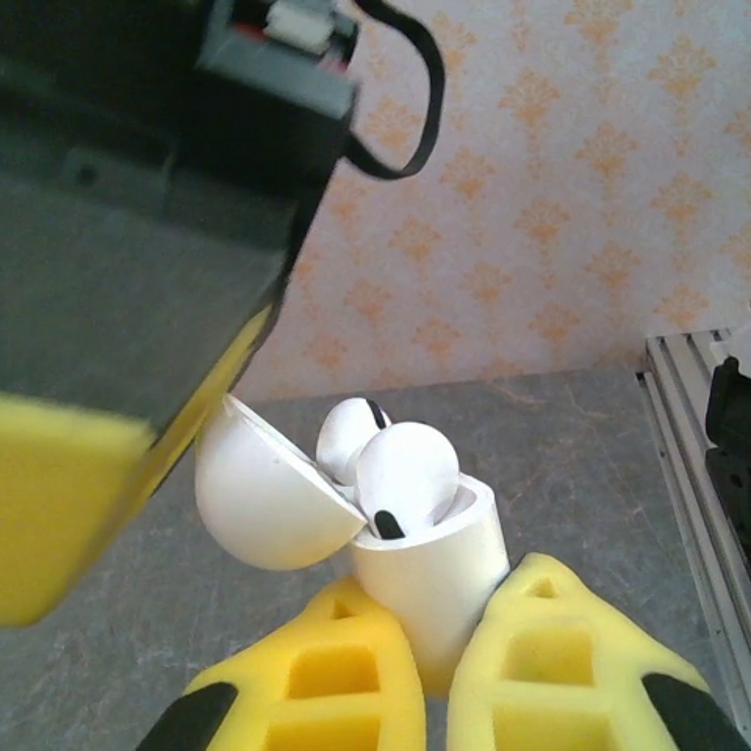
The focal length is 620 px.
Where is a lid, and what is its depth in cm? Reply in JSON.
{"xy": [273, 509], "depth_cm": 7.1}
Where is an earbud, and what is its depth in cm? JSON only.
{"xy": [407, 465], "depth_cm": 8.4}
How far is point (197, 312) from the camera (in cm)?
8.7
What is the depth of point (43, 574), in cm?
8.3
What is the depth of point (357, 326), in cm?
75.1
